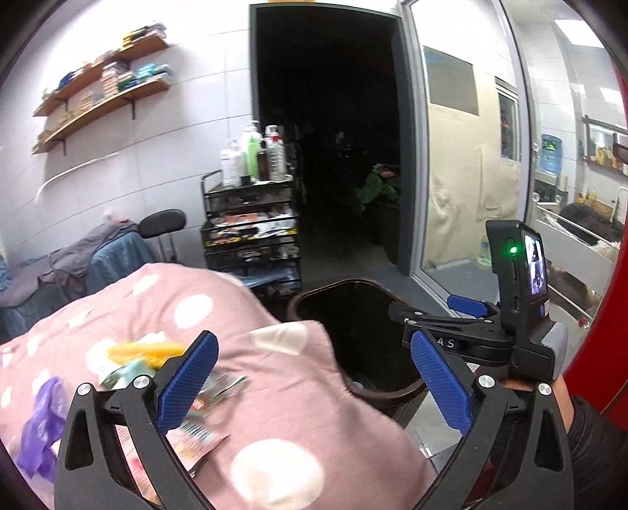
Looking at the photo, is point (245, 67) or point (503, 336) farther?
point (245, 67)

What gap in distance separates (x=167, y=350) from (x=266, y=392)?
0.361 ft

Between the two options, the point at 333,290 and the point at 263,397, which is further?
the point at 333,290

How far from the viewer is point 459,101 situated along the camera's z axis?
1.211 m

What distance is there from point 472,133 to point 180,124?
196.3 cm

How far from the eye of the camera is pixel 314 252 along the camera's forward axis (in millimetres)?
2386

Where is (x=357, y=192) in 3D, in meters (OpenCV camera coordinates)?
(0.388, -0.643, 2.107)

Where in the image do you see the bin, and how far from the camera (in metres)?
(353,302), 0.540 metres

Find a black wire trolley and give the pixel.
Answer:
(251, 231)

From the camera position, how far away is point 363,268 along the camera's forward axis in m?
1.974

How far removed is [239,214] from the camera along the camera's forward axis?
83.4 centimetres

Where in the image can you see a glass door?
(471, 157)

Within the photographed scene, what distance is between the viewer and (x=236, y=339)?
0.839 ft

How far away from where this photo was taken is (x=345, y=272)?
6.392 feet

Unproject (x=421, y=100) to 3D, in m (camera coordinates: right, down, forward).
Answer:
(0.682, -1.042, 1.171)

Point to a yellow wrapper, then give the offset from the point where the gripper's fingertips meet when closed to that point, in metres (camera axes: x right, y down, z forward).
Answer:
(145, 351), offset (-0.173, 0.055, 0.059)

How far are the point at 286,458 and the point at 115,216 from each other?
165.5 centimetres

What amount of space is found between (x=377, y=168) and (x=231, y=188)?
197.6 centimetres

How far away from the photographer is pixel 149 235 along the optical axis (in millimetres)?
1118

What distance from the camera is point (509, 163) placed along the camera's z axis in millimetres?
1491

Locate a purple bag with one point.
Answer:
(43, 423)

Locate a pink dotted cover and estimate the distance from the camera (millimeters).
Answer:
(274, 412), 186 millimeters

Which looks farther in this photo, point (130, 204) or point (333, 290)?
point (130, 204)
